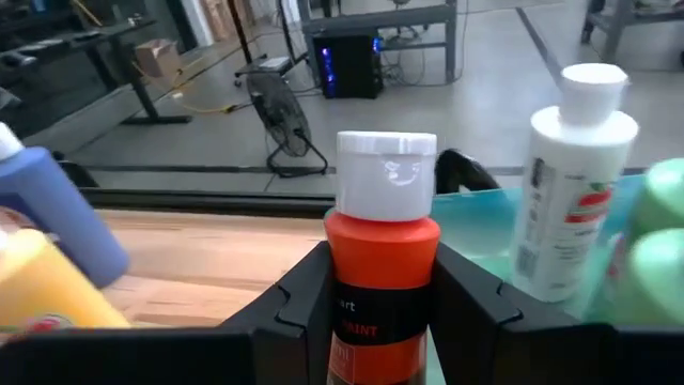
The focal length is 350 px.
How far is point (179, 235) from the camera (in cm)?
38.6
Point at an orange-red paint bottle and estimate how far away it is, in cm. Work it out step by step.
Pixel: (383, 233)
Edges: (333, 258), (434, 258)
Size in the image = 434 − 333 = 101 px
True size ≈ 2.6 cm
Distance = focal length × true size / size in the image = 350 × 2.6 / 101 = 9.0 cm
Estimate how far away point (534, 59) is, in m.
2.90
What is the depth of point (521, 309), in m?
0.06
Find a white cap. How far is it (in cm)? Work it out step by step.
Pixel: (386, 159)
Edges: (338, 175), (433, 178)
Size in the image = √((433 − 338)² + (178 − 175)²) = 95 px
True size ≈ 2.5 cm
Distance = focal length × true size / size in the image = 350 × 2.5 / 95 = 9.2 cm
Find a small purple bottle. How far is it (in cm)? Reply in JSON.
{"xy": [44, 204], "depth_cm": 28.3}
